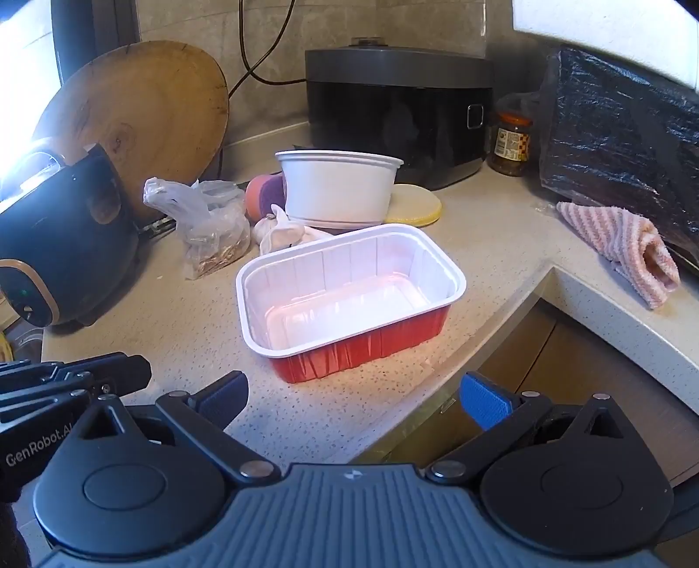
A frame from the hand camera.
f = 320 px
camera proximity pixel (156, 100) vs pixel (300, 432) = pixel (300, 432)
pixel (448, 101) camera depth = 38.3cm
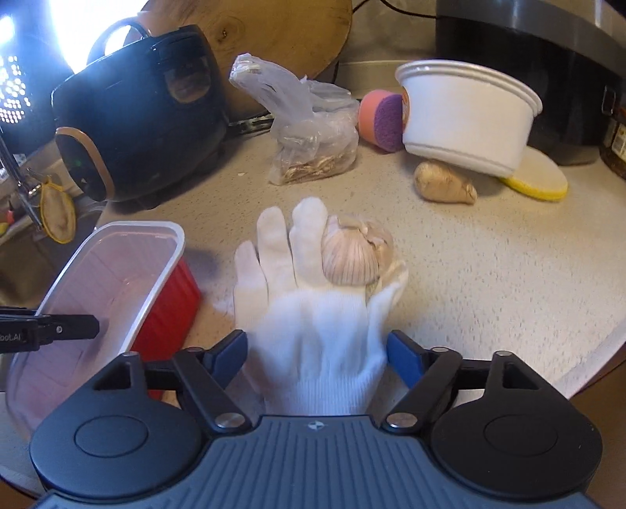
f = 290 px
camera proximity pixel (89, 295) vs pixel (393, 98) = pixel (89, 295)
pixel (358, 397) camera depth = 12.0cm
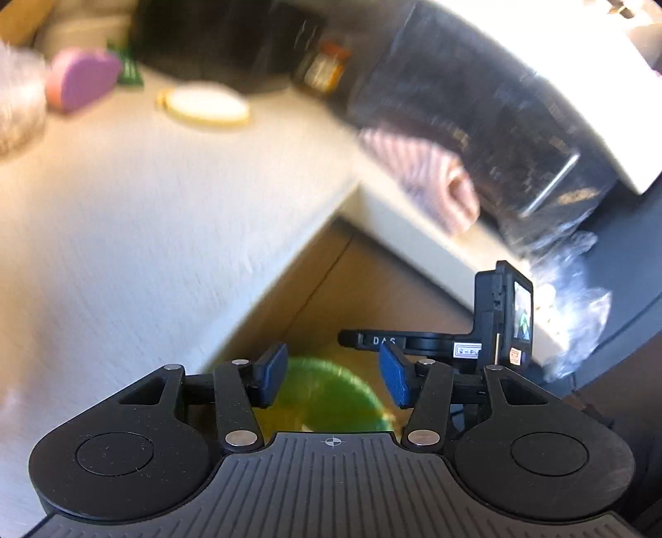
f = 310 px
camera proximity pixel (111, 183) vs pixel (489, 261) = pixel (111, 183)
pixel (370, 204) camera depth = 36.2cm
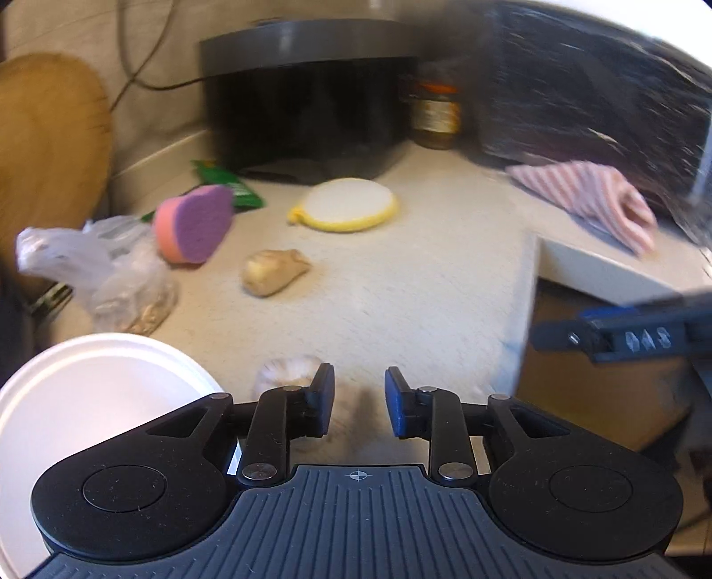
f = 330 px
camera proximity pixel (170, 281) vs pixel (164, 192) = pixel (170, 281)
pixel (162, 194) camera depth = 46.4cm
